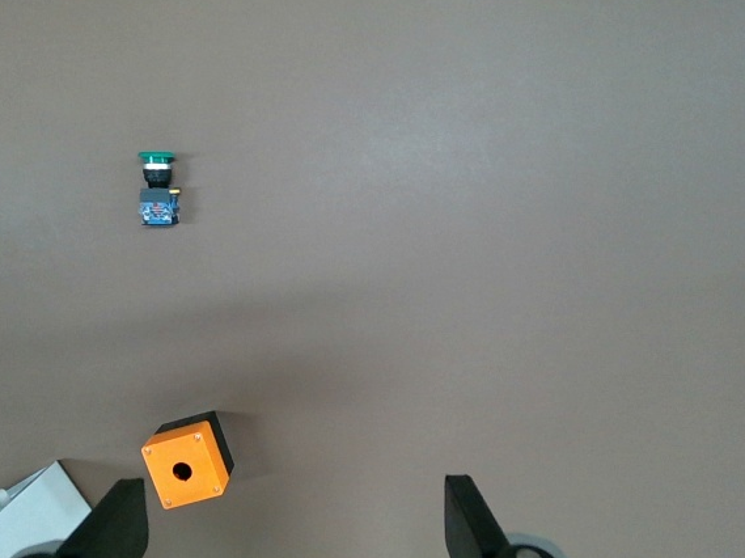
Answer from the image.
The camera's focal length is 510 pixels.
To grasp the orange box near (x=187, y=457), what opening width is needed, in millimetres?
92 mm
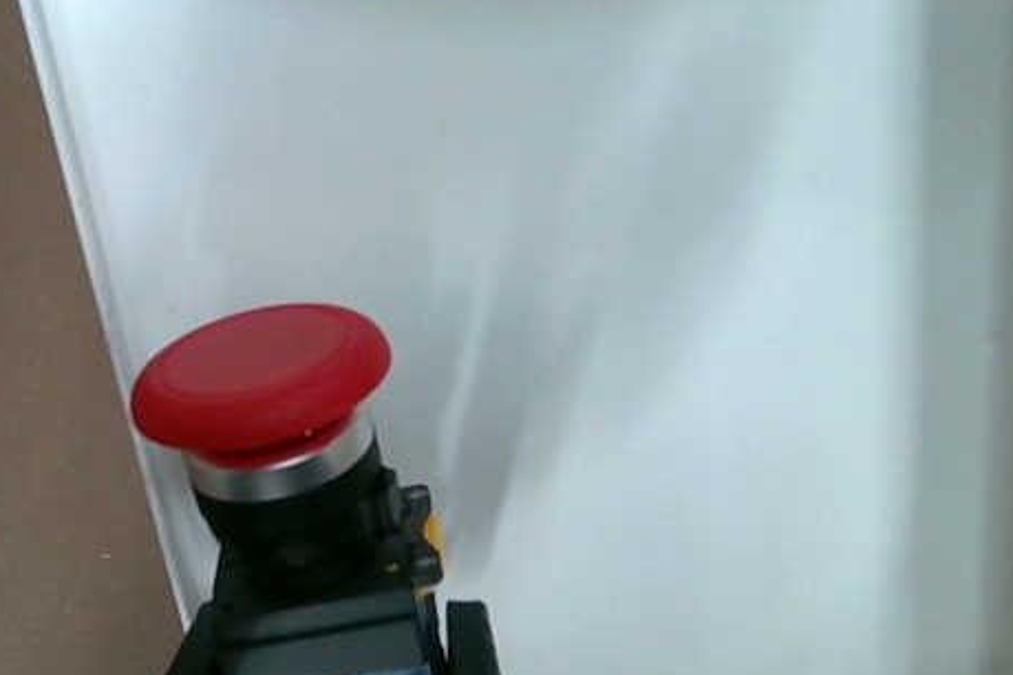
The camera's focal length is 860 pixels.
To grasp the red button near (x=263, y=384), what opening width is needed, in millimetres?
42 mm
